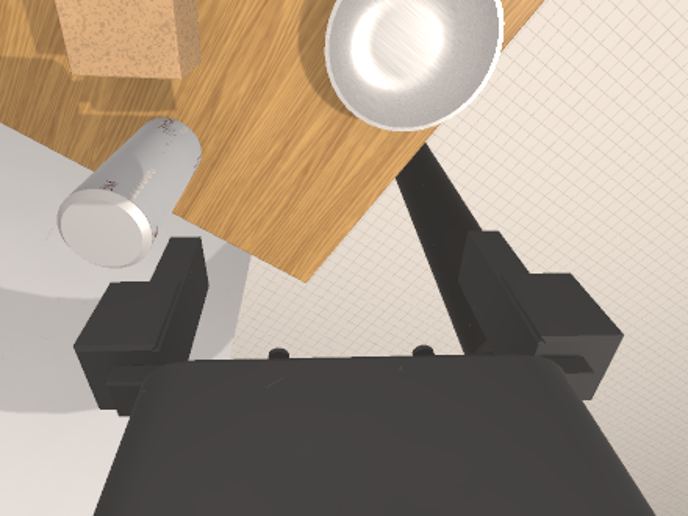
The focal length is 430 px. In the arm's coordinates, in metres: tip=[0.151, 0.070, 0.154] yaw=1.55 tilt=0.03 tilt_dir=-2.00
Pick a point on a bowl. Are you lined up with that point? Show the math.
Bowl: at (413, 36)
Spot straight below the gripper: (322, 104)
Error right in the picture ~ 0.065 m
Error up in the picture ~ 0.047 m
Picture right, in the arm's axes = (cos(yaw), sin(yaw)) = (cos(1.55), sin(1.55)) = (0.021, 1.000)
Picture up, in the arm's axes = (-sin(yaw), cos(yaw)) = (-1.000, 0.021)
Move = error right * picture right + error up * picture up = 0.065 * (0.021, 1.000) + 0.047 * (-1.000, 0.021) = (-0.046, 0.066) m
New position = tip + move = (0.151, 0.070) + (-0.046, 0.066) = (0.105, 0.136) m
Length of the move = sqrt((-0.046)**2 + 0.066**2) = 0.080 m
Lined up (within 0.02 m)? 0.080 >= 0.02, so no
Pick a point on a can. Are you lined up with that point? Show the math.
Can: at (130, 196)
Spot straight below the gripper: (322, 104)
Error right in the picture ~ -0.109 m
Error up in the picture ~ -0.014 m
Picture right, in the arm's axes = (cos(yaw), sin(yaw)) = (cos(1.55), sin(1.55)) = (0.021, 1.000)
Picture up, in the arm's axes = (-sin(yaw), cos(yaw)) = (-1.000, 0.021)
Move = error right * picture right + error up * picture up = -0.109 * (0.021, 1.000) + (-0.014) * (-1.000, 0.021) = (0.012, -0.109) m
New position = tip + move = (0.151, 0.070) + (0.012, -0.109) = (0.163, -0.039) m
Length of the move = sqrt(0.012**2 + (-0.109)**2) = 0.110 m
Lined up (within 0.02 m)? 0.110 >= 0.02, so no
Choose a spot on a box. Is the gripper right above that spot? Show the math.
Box: at (124, 2)
Spot straight below the gripper: (322, 104)
Error right in the picture ~ -0.116 m
Error up in the picture ~ 0.078 m
Picture right, in the arm's axes = (cos(yaw), sin(yaw)) = (cos(1.55), sin(1.55)) = (0.021, 1.000)
Picture up, in the arm's axes = (-sin(yaw), cos(yaw)) = (-1.000, 0.021)
Move = error right * picture right + error up * picture up = -0.116 * (0.021, 1.000) + 0.078 * (-1.000, 0.021) = (-0.080, -0.114) m
New position = tip + move = (0.151, 0.070) + (-0.080, -0.114) = (0.071, -0.044) m
Length of the move = sqrt((-0.080)**2 + (-0.114)**2) = 0.139 m
Lined up (within 0.02 m)? 0.139 >= 0.02, so no
